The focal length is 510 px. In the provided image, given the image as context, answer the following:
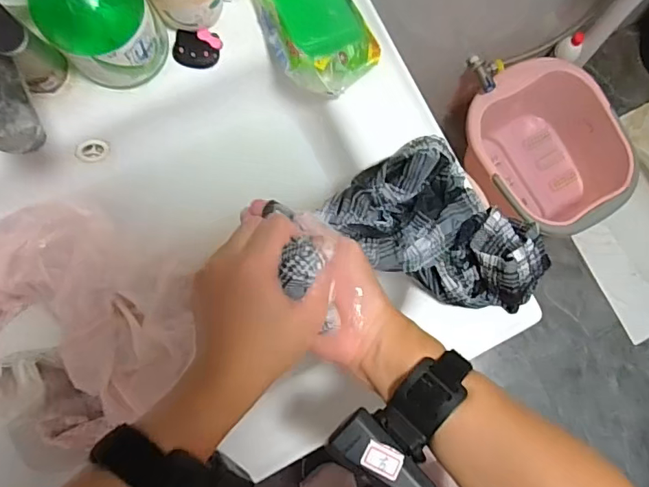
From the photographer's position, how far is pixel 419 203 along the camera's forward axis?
437 millimetres

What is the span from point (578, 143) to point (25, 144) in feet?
3.94

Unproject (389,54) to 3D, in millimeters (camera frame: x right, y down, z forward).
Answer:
(65, -180, 491)

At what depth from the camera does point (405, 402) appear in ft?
1.02

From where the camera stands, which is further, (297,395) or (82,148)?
(82,148)

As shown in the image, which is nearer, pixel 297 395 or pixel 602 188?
pixel 297 395

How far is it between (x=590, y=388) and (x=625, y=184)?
0.51 meters

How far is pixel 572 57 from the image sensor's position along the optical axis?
1199 millimetres

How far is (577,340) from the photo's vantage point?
1.21m

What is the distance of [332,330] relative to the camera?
336 mm

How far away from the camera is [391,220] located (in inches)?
17.23

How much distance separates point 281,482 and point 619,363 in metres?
0.88

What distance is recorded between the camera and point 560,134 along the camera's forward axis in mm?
1256

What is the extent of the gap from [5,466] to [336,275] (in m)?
0.39

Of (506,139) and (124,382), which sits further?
(506,139)

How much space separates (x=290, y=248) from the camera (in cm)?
31.7

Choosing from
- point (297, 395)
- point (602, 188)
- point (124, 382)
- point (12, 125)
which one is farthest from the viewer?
point (602, 188)

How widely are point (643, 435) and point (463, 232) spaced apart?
1.09m

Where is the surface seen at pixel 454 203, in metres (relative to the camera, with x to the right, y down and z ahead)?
(0.117, -0.035, 0.440)

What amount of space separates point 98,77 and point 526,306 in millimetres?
426

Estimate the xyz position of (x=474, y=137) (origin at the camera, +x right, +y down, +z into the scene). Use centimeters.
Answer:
(33.9, -23.6, 110.6)

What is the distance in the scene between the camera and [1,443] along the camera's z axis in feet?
1.68

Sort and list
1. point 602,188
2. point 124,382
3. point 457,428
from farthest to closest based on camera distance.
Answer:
point 602,188
point 124,382
point 457,428
